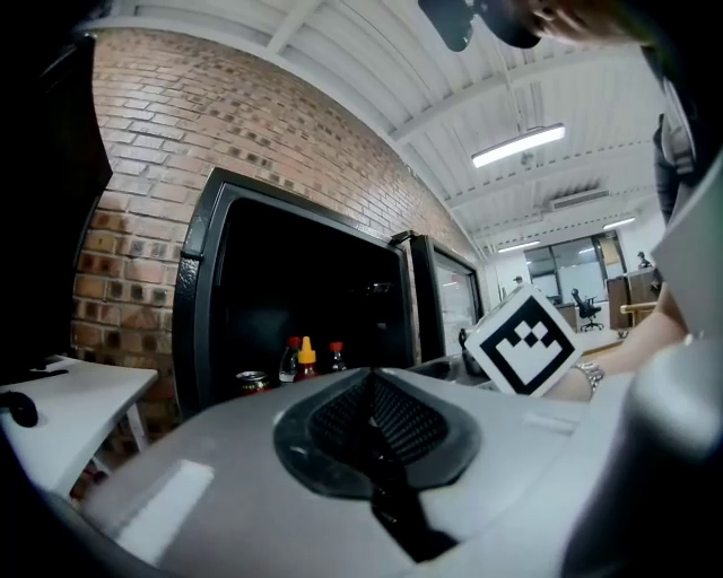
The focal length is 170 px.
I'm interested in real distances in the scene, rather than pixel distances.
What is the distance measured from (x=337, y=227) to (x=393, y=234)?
2.972 ft

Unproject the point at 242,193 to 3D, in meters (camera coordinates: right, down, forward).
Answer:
(-0.142, -0.106, 0.159)

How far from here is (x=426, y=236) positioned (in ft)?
1.115

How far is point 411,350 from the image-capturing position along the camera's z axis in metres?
0.327

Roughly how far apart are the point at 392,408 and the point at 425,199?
2.047 meters

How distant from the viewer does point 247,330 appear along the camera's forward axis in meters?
0.390

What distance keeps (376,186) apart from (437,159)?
165.1cm

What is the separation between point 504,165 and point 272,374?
341.1 cm

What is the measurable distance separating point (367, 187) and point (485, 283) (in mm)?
3989

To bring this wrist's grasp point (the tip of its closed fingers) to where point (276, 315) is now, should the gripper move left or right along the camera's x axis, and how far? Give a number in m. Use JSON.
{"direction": "left", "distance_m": 0.262}

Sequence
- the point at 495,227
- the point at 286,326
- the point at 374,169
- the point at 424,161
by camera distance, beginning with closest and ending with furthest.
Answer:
the point at 286,326, the point at 374,169, the point at 424,161, the point at 495,227

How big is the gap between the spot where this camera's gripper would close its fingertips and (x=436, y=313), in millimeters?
232

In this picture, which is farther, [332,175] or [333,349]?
[332,175]

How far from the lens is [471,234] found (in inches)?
138.52

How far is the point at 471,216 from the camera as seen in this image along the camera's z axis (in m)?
3.118

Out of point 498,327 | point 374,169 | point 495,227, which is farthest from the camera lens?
point 495,227

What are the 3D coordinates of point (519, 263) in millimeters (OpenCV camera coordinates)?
(3744, -530, 3352)

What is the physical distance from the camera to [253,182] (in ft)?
0.554

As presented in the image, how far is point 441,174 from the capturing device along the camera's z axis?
2.198 metres

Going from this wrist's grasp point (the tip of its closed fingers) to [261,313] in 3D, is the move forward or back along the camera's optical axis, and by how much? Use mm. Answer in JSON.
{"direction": "forward", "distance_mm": 313}

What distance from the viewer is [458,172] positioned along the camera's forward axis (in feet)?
6.959

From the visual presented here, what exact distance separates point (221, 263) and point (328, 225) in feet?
0.494

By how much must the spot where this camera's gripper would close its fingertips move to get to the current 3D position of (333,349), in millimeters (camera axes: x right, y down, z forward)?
(-75, 83, 238)

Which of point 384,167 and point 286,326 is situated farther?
point 384,167

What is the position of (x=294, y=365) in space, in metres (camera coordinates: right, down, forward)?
(-0.133, 0.150, 0.291)

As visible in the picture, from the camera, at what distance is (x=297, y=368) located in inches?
11.18

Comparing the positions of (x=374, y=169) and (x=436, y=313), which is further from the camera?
(x=374, y=169)
